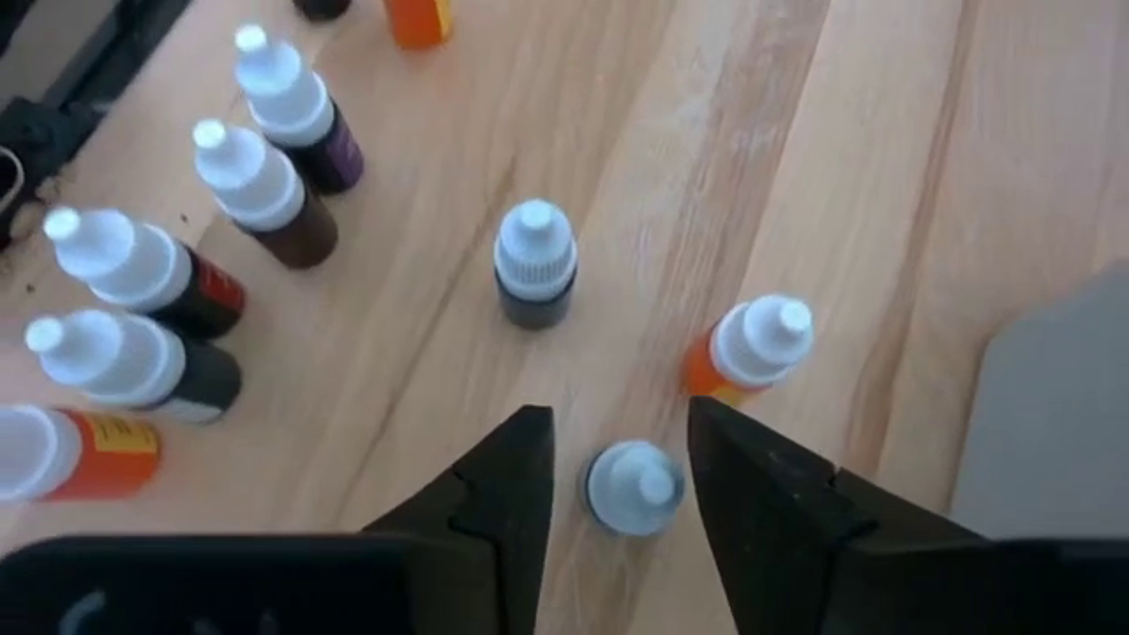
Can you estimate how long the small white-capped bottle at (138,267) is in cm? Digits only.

4.5

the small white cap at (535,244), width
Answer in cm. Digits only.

1.7

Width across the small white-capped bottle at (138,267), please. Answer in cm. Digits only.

1.8

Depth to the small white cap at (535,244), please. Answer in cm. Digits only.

11.2

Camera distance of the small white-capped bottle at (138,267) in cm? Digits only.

11.1

